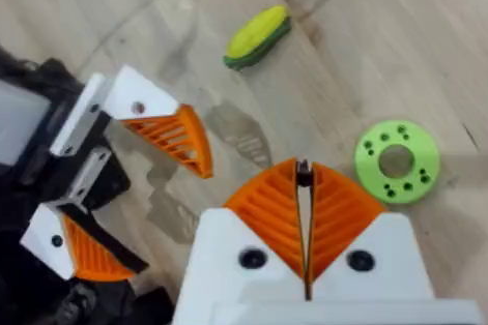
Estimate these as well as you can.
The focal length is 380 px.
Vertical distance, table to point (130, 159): 0.0 centimeters
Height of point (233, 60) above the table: 2.5 centimeters
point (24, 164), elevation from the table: 19.1 centimeters
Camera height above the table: 43.5 centimeters
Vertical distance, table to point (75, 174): 15.4 centimeters
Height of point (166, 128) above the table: 17.0 centimeters
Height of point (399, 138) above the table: 2.0 centimeters
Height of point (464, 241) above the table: 0.0 centimeters
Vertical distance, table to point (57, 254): 17.6 centimeters
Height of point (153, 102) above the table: 17.8 centimeters
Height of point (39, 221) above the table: 17.8 centimeters
